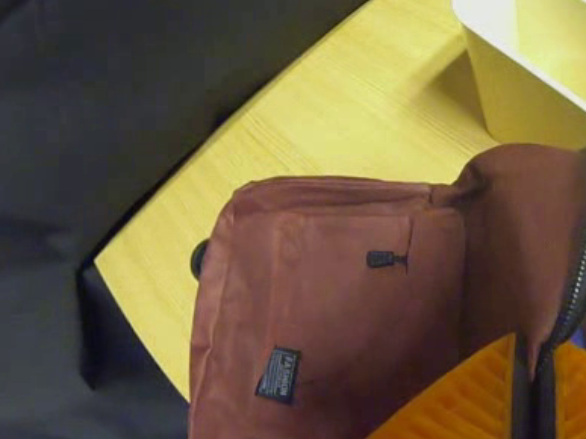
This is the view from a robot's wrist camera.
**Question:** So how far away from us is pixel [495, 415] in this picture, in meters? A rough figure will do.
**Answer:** Estimated at 0.10 meters.

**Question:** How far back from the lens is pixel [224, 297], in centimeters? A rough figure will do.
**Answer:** Looks like 41 centimeters.

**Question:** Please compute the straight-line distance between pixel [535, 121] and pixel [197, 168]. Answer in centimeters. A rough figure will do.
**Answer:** My estimate is 41 centimeters.

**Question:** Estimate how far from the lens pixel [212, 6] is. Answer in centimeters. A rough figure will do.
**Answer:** I'd estimate 44 centimeters.

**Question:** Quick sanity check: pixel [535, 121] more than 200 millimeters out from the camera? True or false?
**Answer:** True.

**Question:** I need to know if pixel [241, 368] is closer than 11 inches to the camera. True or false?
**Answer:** False.

